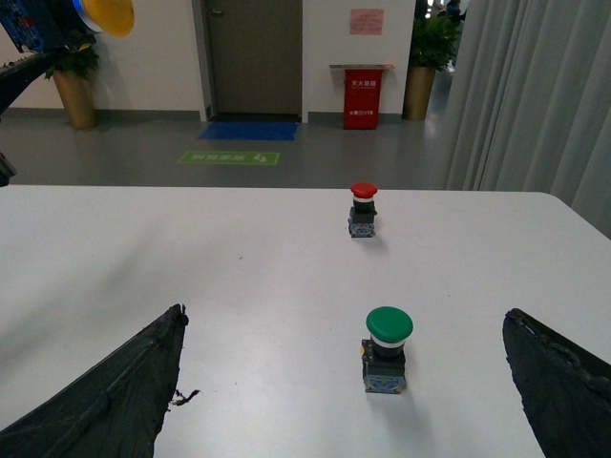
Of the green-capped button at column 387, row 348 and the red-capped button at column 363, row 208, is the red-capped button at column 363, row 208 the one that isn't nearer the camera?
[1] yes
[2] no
1
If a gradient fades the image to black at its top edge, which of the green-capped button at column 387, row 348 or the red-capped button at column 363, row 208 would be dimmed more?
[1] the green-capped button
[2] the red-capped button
2
